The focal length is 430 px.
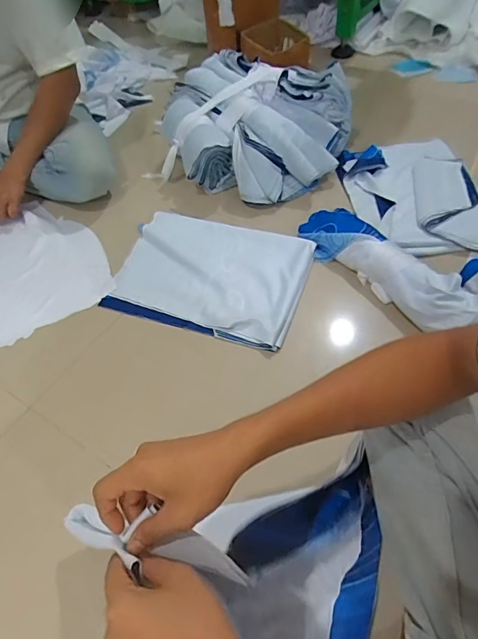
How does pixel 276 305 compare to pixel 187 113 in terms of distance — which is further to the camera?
pixel 187 113

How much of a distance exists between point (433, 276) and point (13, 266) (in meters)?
0.914

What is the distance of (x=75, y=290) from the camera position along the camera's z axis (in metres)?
0.941

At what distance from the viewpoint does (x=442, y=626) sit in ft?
1.518

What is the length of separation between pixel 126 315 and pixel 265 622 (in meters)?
0.573

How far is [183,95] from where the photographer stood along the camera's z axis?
1102 millimetres

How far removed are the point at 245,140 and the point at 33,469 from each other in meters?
0.815

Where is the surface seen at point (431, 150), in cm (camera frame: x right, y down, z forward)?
(50.7, -44.6, 114.0)

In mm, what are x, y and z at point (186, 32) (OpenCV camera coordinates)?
(-262, -1436, 2108)

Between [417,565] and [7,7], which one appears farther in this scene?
[7,7]

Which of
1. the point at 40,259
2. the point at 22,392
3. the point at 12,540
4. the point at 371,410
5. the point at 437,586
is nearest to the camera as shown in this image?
the point at 371,410

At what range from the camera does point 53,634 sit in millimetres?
540

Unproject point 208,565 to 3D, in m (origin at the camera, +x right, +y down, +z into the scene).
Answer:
(-0.028, 0.226, 0.402)

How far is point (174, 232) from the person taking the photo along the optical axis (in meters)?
1.005

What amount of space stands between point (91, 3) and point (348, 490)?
2554mm

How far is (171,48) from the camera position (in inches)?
71.32

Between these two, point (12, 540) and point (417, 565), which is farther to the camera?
point (12, 540)

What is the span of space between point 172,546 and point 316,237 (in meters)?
0.706

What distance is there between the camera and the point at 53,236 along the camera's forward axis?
1049 millimetres

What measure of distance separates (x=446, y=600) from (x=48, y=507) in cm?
53.9

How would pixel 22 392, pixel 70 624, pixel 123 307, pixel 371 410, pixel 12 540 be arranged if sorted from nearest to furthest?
pixel 371 410 < pixel 70 624 < pixel 12 540 < pixel 22 392 < pixel 123 307

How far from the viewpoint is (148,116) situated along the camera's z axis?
4.745 feet

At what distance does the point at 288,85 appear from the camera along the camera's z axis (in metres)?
1.077
